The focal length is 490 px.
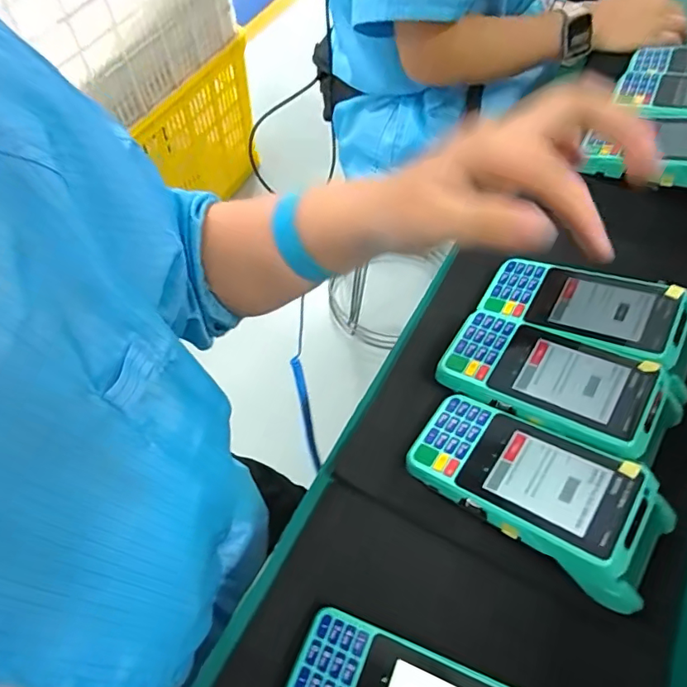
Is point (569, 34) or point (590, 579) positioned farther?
point (569, 34)

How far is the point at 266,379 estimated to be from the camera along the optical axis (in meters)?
1.113

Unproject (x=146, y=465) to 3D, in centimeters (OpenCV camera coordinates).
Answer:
(-8.6, 5.4, 20.8)

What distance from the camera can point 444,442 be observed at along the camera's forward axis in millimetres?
358

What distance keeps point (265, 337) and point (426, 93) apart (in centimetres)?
62.5

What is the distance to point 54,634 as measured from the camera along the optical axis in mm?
163

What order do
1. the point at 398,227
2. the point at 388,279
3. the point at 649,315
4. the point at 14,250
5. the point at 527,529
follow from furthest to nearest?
the point at 388,279, the point at 649,315, the point at 527,529, the point at 398,227, the point at 14,250

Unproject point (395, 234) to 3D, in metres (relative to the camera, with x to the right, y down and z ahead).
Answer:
(0.029, -0.060, 0.279)

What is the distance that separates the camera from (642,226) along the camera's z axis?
541 millimetres

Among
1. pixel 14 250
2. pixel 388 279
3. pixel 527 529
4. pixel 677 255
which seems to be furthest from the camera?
pixel 388 279

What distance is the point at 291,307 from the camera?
1.145m

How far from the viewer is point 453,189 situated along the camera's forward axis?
0.789 ft

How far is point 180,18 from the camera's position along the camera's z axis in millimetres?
1152

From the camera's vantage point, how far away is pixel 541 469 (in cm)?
33.1

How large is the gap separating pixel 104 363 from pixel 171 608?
0.383 feet

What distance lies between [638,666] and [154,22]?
1.361 metres

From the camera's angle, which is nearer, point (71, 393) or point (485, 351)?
point (71, 393)

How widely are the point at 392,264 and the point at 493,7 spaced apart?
0.874 meters

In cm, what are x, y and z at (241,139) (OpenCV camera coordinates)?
(-32.4, -64.2, 159.8)

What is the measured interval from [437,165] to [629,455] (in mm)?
226

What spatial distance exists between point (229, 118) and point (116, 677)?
1.594 m

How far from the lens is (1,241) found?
17.0 cm

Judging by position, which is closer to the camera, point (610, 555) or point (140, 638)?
point (140, 638)
